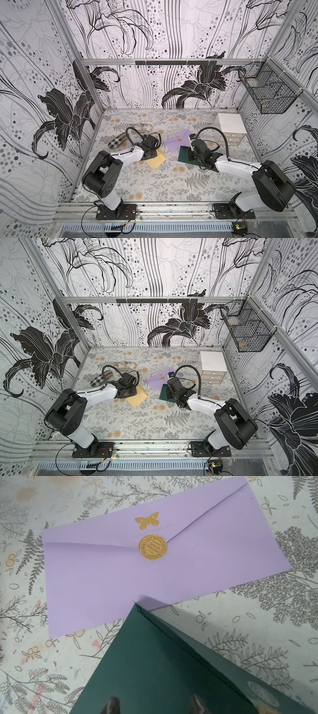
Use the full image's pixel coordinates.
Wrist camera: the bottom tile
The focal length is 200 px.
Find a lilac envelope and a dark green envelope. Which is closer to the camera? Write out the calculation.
Lilac envelope: at (149, 575), depth ≈ 18.6 cm
Dark green envelope: at (165, 678), depth ≈ 15.6 cm
Comparison: 15.6 < 18.6
Answer: dark green envelope
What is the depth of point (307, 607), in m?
0.165
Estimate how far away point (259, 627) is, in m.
0.164
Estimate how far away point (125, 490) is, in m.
0.222
